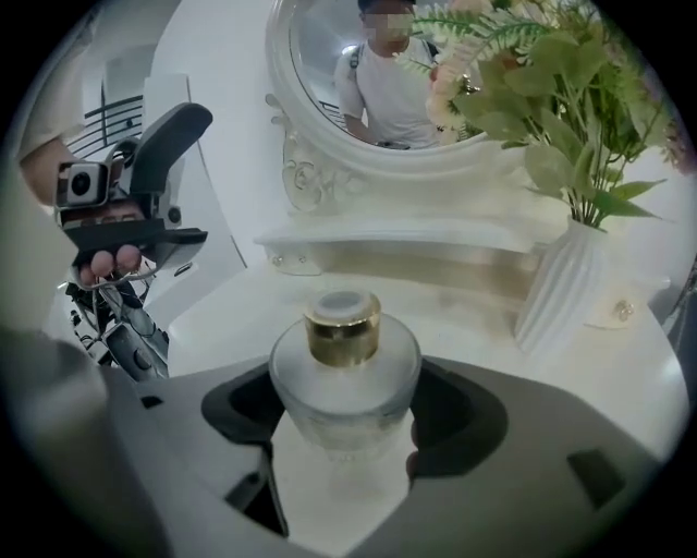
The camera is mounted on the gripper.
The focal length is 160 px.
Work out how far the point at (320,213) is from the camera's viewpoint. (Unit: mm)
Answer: 349 millimeters.
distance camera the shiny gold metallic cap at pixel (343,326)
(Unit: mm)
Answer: 52 millimeters.
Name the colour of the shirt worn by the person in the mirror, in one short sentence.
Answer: The shirt is white.
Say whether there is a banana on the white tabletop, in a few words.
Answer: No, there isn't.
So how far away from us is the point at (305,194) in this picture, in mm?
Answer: 338 millimeters.
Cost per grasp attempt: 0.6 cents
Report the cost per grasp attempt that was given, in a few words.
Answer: 0.6 cents
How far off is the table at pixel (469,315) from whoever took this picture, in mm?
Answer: 161 millimeters.
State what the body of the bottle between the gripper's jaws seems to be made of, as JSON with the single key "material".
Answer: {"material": "glass"}
